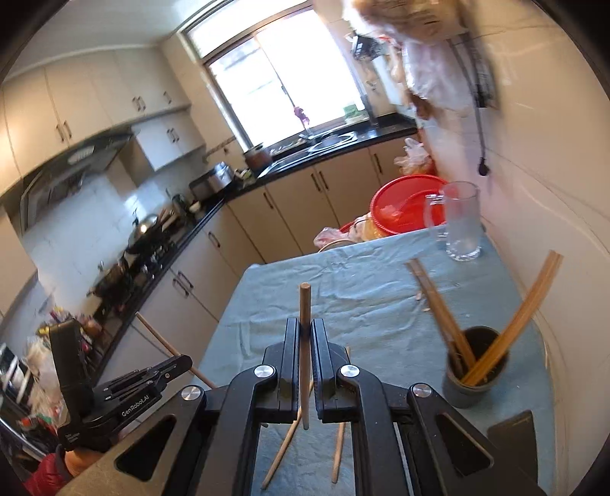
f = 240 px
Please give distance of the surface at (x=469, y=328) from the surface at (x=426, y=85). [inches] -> around 23.3 in
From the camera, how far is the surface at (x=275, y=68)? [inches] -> around 57.4 in
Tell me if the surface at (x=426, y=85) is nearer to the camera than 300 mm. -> no
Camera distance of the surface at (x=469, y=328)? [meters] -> around 0.220 m
